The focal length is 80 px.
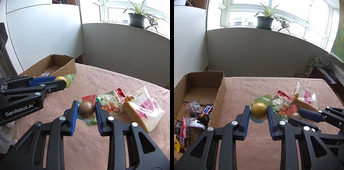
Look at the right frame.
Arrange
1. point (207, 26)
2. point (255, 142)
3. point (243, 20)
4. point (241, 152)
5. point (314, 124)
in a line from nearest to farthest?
1. point (241, 152)
2. point (255, 142)
3. point (314, 124)
4. point (207, 26)
5. point (243, 20)

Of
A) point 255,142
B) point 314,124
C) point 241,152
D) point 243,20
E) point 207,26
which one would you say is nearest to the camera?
point 241,152

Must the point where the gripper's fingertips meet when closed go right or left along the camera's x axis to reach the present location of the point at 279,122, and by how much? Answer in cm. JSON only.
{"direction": "right", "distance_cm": 2.2}

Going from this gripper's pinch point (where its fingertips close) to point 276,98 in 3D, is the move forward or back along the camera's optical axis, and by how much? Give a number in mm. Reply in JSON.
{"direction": "forward", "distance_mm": 117}

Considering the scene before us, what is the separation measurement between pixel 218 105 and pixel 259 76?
2.317 ft

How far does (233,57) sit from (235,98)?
0.54m

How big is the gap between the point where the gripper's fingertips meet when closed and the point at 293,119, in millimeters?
60

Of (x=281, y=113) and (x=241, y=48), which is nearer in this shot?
(x=281, y=113)

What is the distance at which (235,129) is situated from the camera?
0.07m

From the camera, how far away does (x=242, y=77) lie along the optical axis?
0.32m

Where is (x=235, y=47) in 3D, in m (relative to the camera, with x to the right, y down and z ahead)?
(-0.196, -0.316, 0.605)

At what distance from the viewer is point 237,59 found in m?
0.68

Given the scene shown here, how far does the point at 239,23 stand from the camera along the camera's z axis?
3.376ft

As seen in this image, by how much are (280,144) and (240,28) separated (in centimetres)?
71.6

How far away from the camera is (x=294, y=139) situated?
1.96 inches

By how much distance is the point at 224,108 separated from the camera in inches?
7.97

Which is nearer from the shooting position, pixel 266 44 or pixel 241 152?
pixel 241 152

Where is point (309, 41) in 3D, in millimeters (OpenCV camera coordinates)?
(1147, -1004, 1363)

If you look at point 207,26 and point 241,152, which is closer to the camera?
point 241,152

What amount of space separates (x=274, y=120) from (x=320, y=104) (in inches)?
11.85

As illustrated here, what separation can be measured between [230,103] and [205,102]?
0.08 meters

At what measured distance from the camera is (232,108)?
20.7cm

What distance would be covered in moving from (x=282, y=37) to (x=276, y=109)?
25.83 inches

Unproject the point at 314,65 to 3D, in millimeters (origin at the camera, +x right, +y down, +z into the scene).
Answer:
(634, -233, 746)

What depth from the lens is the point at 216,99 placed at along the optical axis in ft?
0.49

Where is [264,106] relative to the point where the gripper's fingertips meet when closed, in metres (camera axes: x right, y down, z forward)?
(0.008, -0.007, -0.021)

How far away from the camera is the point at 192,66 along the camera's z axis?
359 millimetres
